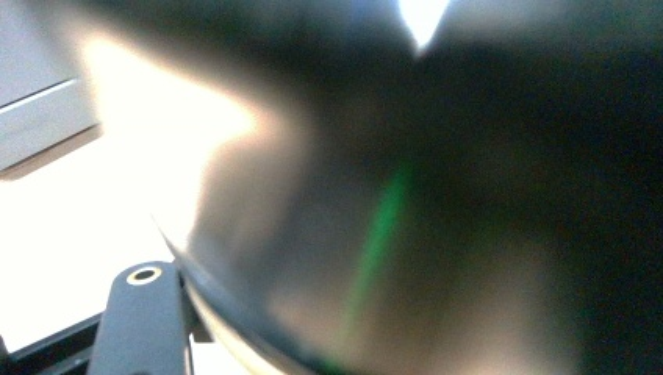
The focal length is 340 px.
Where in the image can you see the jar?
(407,235)

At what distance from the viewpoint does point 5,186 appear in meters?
0.144
